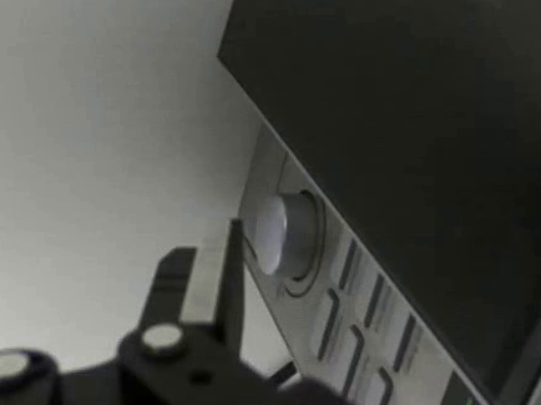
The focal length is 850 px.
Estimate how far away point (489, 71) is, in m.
0.182
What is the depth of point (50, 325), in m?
0.394
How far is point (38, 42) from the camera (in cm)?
34.6
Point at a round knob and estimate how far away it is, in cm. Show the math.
Location: (284, 232)
Edges: (283, 193), (283, 277)
Apparent size = 277 - 193 = 84 px
Actual size ≈ 3.0 cm
Depth = focal length * actual size / apparent size = 850 * 3.0 / 84 = 30.4 cm
